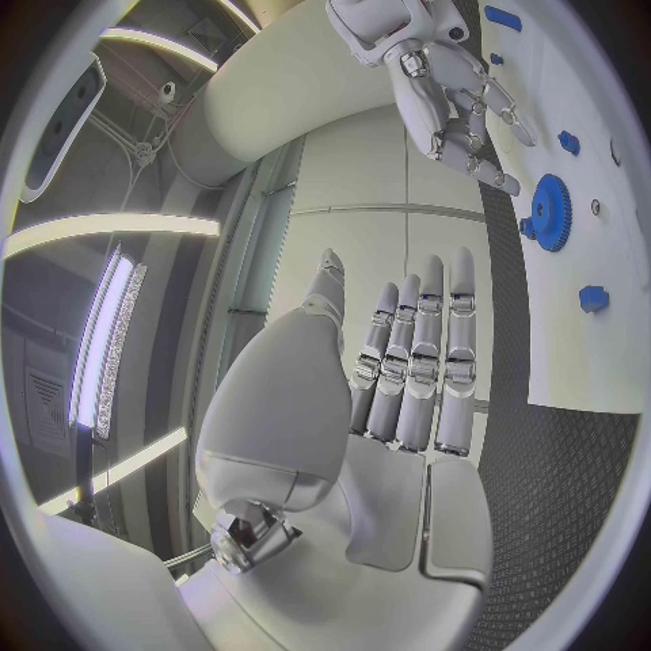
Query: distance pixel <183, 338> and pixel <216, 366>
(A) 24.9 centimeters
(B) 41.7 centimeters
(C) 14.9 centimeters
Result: B
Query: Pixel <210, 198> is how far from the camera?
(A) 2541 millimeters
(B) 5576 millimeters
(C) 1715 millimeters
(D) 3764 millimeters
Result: C
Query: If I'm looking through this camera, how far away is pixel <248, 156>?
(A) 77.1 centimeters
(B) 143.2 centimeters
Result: B
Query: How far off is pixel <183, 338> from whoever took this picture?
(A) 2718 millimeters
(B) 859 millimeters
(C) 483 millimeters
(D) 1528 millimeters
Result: D
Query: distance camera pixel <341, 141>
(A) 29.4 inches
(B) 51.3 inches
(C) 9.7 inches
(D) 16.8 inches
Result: B
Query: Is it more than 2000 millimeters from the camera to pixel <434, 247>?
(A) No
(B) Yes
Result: A
